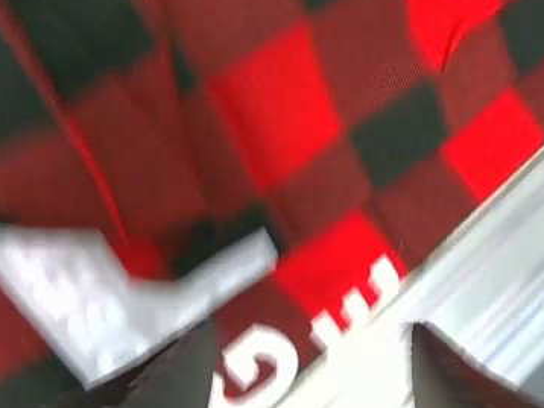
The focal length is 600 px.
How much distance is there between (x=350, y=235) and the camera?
0.687 feet

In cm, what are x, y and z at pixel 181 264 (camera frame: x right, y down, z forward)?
(-2.8, 1.9, 18.9)

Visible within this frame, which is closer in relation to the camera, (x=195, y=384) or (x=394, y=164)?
(x=195, y=384)

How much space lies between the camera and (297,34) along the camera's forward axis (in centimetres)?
18.5

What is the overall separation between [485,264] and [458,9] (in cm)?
10.5

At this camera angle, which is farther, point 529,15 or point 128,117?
point 529,15

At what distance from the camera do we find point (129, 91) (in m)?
0.166

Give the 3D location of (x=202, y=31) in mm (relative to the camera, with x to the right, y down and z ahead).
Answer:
(-19, -48, 176)

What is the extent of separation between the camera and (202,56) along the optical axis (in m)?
0.178

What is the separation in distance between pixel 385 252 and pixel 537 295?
3.86 inches

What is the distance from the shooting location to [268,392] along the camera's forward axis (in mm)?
210

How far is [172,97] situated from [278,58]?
3.5 cm

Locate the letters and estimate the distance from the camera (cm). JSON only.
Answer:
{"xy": [110, 295], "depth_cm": 18.6}

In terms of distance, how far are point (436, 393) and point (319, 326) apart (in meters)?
0.104

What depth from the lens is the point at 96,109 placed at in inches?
6.43

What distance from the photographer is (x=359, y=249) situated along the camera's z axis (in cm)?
21.1

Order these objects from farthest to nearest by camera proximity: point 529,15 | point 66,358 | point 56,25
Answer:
1. point 529,15
2. point 66,358
3. point 56,25

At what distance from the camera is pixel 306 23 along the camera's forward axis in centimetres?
18.6
